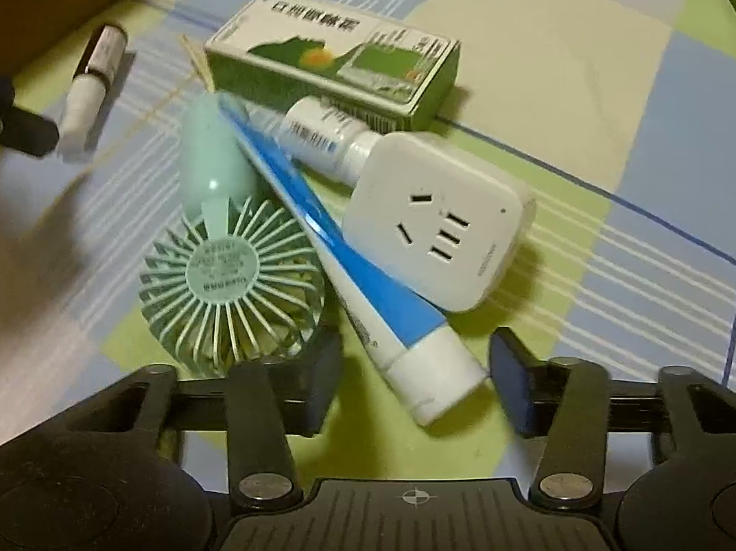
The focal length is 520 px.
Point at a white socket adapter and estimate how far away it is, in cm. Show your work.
Location: (433, 213)
Edges: (357, 179), (511, 259)
Size in pixels = √((511 − 357)² + (259 − 179)²) = 174 px
True size ≈ 5.9 cm
Distance = focal length × true size / size in pixels = 520 × 5.9 / 174 = 17.6 cm
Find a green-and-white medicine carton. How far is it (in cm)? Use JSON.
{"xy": [288, 46], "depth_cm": 22.7}
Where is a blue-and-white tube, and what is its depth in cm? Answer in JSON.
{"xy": [407, 336], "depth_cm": 15.3}
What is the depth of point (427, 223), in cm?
17.0
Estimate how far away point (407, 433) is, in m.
0.164
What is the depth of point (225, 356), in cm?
14.6
